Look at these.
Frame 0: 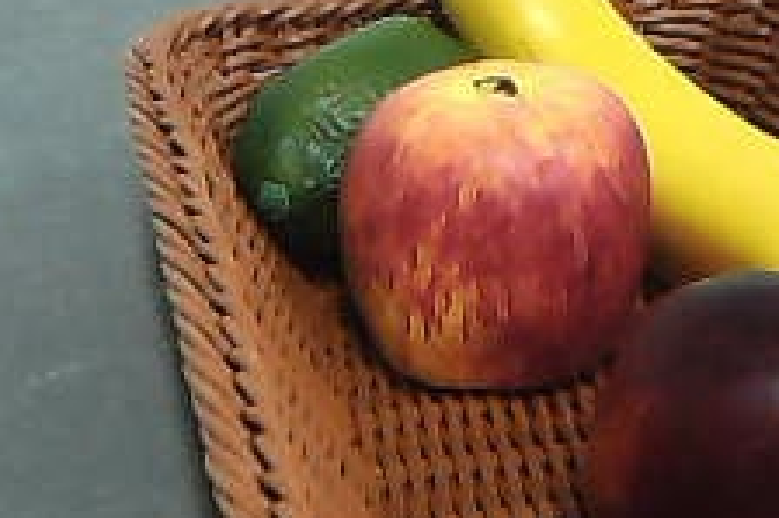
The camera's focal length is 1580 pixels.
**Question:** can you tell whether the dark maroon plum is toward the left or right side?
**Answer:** right

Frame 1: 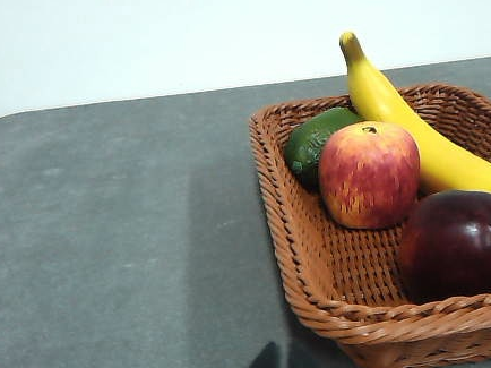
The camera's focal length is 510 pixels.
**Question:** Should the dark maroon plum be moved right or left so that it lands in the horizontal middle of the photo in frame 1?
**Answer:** left

